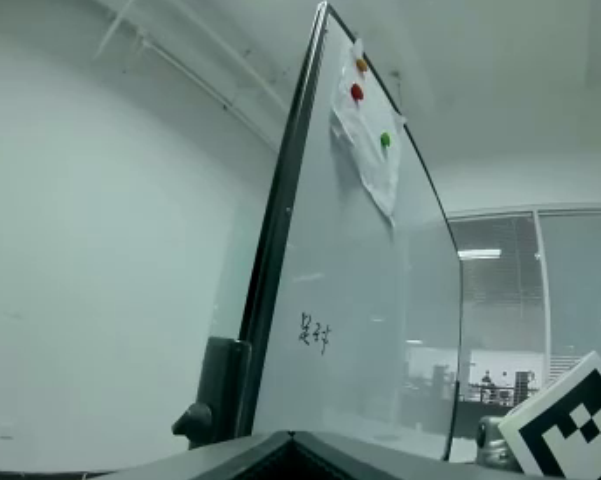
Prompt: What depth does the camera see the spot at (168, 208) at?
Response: 5.9 ft

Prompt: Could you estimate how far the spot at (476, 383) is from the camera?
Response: 4.4 ft

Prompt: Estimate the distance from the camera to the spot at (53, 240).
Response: 3.9 ft

